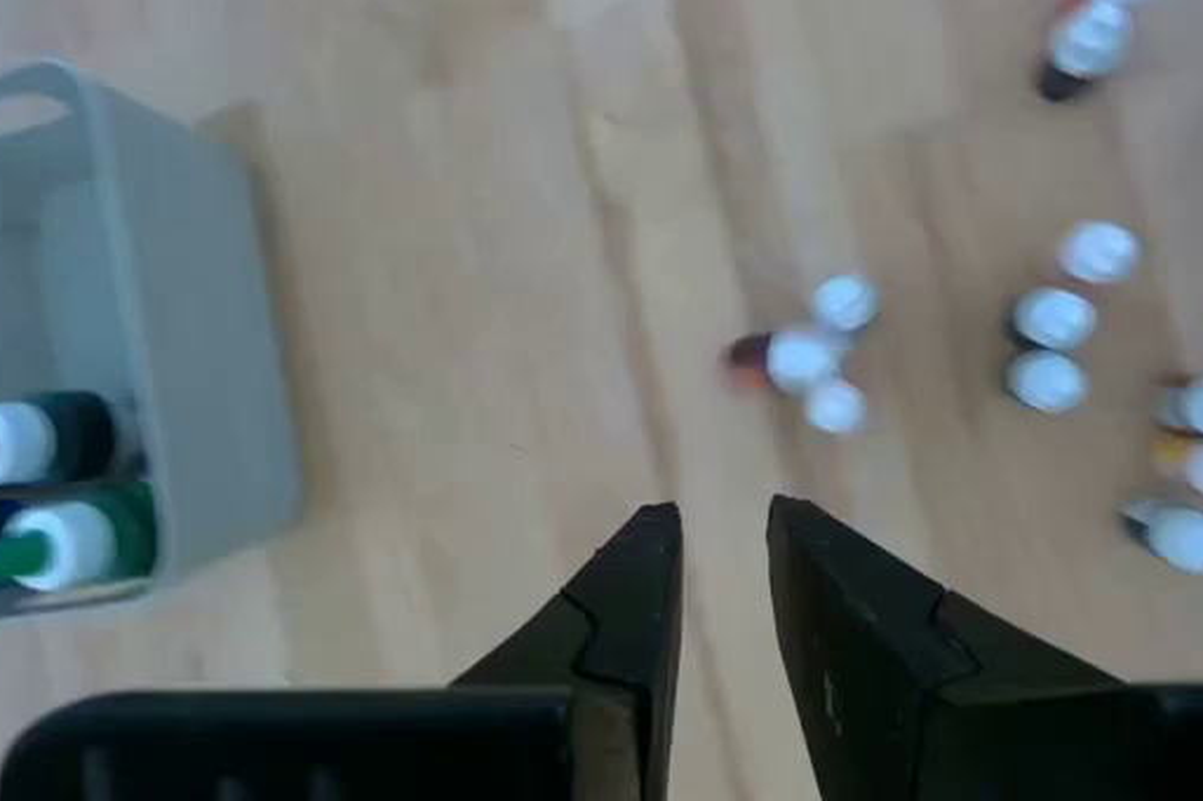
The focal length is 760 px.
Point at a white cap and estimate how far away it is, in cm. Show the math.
Pixel: (1051, 315)
Opposite edges: (1016, 305), (1092, 331)
Size in the image = sqrt((1092 - 1016)^2 + (331 - 305)^2) = 80 px
Physical size ≈ 2.4 cm
Depth = focal length * physical size / size in the image = 760 * 2.4 / 80 = 22.8 cm
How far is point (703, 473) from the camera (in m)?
0.293
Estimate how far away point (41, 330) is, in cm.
35.8
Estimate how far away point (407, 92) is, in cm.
31.4
